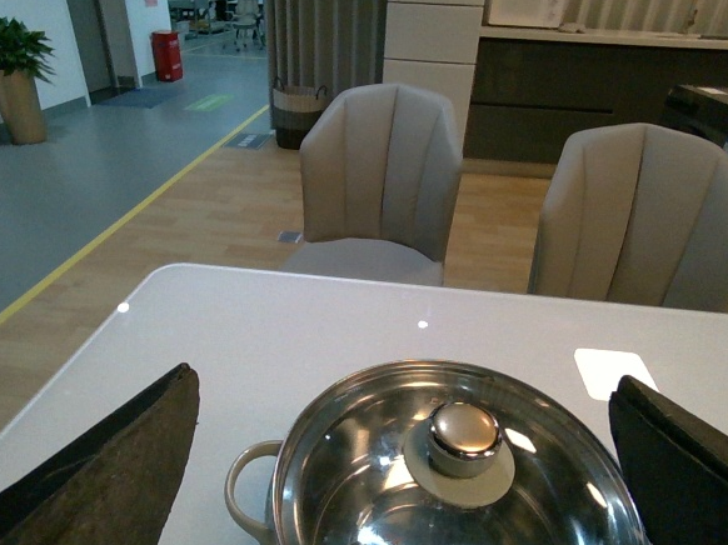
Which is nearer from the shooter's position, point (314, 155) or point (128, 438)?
point (128, 438)

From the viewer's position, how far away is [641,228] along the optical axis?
1178 millimetres

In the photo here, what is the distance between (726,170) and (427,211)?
720 millimetres

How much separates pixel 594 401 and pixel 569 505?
0.275 meters

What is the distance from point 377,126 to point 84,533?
145.4cm

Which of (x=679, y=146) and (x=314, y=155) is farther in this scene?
(x=314, y=155)

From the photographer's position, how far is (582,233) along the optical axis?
1179 millimetres

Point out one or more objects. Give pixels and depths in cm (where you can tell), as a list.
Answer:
- glass lid (358,500)
- smooth rounded knob (460,435): 29.5 cm

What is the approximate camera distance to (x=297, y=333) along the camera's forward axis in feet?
2.304

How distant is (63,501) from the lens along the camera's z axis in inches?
2.44

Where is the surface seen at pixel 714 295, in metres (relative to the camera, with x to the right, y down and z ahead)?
(0.784, 0.052, 1.117)

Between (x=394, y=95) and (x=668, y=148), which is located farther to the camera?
(x=394, y=95)

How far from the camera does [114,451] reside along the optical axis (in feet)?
0.234

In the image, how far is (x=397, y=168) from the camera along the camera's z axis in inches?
58.33

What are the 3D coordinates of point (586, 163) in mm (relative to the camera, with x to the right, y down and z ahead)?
(494, -243, 1118)

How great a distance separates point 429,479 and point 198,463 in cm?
29.7

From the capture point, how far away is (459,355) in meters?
0.674

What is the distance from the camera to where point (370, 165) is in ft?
4.940
